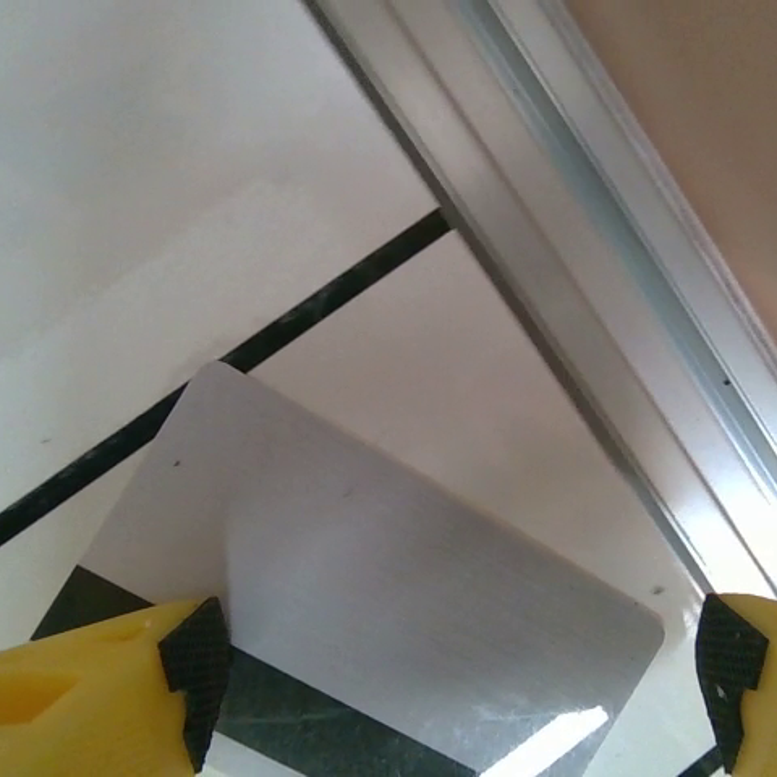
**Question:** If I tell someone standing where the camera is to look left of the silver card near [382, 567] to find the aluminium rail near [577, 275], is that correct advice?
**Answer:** no

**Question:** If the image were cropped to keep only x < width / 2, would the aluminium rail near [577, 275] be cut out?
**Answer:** yes

